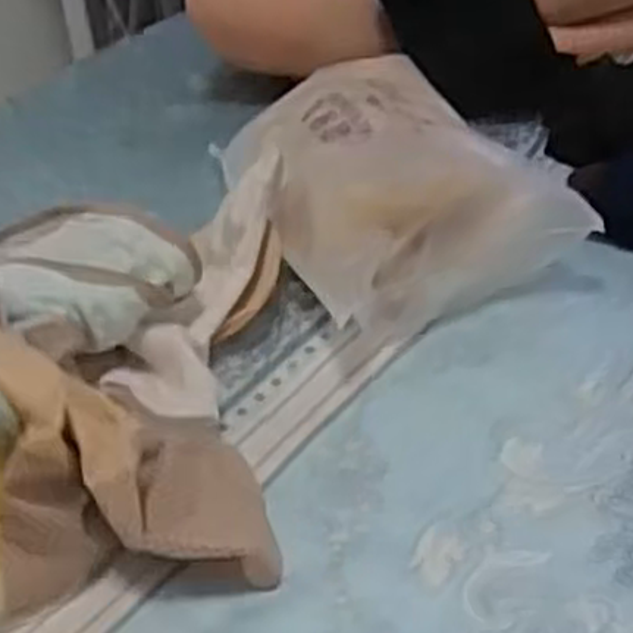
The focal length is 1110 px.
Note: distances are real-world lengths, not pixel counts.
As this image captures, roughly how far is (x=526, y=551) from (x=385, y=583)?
7.4 cm

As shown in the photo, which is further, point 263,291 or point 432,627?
point 263,291

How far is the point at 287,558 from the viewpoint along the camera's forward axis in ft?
1.897

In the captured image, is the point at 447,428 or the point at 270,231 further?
the point at 270,231

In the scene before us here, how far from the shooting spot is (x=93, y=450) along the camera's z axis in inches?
22.14

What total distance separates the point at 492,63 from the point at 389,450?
1.622ft

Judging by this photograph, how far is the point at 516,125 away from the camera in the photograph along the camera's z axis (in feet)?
3.196

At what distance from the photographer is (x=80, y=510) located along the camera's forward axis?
22.16 inches

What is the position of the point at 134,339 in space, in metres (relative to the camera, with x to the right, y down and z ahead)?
(-0.114, 0.015, 0.703)

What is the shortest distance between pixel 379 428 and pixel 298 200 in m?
0.194

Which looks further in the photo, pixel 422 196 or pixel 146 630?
pixel 422 196

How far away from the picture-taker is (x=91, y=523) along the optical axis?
575 millimetres

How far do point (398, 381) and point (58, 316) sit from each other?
20.8 centimetres

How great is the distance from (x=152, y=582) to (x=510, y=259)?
1.033 feet

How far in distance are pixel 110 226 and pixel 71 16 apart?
136.6 centimetres

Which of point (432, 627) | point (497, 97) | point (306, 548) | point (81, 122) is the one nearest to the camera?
point (432, 627)

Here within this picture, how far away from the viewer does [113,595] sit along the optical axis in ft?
1.875

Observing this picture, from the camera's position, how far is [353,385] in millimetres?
695

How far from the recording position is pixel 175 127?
1.103 m

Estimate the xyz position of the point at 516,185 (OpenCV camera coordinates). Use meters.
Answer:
(0.129, -0.085, 0.711)

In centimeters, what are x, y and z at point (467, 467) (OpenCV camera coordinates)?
(8.4, 8.4, 61.4)

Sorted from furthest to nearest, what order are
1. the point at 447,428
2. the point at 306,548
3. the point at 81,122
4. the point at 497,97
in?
the point at 81,122 → the point at 497,97 → the point at 447,428 → the point at 306,548

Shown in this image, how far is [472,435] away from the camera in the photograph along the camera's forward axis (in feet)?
2.089
